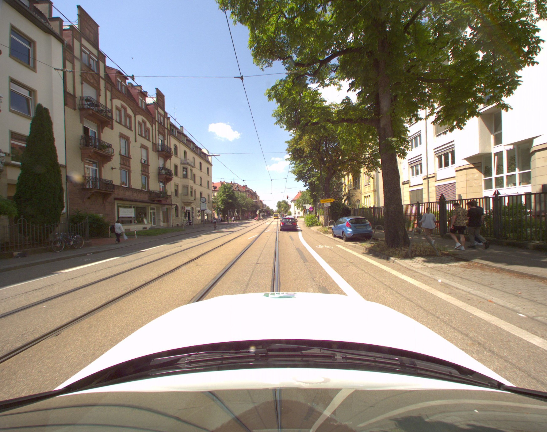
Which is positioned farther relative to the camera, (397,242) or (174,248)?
(174,248)

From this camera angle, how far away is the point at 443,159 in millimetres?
18188

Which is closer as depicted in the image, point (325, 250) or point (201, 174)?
point (325, 250)

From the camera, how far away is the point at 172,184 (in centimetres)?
3368

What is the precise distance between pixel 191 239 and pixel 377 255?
42.4ft

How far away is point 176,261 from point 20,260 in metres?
6.67

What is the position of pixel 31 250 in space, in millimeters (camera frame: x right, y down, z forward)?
(-11045, 1583, 9200)

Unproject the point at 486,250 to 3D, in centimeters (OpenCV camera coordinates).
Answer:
(733, 125, 717)

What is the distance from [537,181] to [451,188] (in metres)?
5.90

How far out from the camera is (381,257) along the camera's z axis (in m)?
7.51

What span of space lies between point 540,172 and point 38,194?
26543 mm

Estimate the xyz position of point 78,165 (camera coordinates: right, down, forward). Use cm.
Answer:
(-1728, -425, 1780)

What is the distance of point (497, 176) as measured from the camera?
14.3 meters

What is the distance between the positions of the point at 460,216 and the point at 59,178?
18837mm

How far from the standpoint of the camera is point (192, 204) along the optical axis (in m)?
41.2

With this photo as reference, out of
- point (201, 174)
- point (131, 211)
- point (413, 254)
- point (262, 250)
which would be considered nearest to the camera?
point (413, 254)

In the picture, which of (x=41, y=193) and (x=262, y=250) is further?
(x=41, y=193)

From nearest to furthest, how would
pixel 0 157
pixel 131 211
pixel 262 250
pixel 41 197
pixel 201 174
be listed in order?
pixel 262 250, pixel 41 197, pixel 0 157, pixel 131 211, pixel 201 174

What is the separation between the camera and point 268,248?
9.65 m

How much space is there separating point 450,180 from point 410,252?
586 inches

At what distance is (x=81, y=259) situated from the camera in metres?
8.59

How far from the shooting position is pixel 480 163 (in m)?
15.3

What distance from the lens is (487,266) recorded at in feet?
18.5
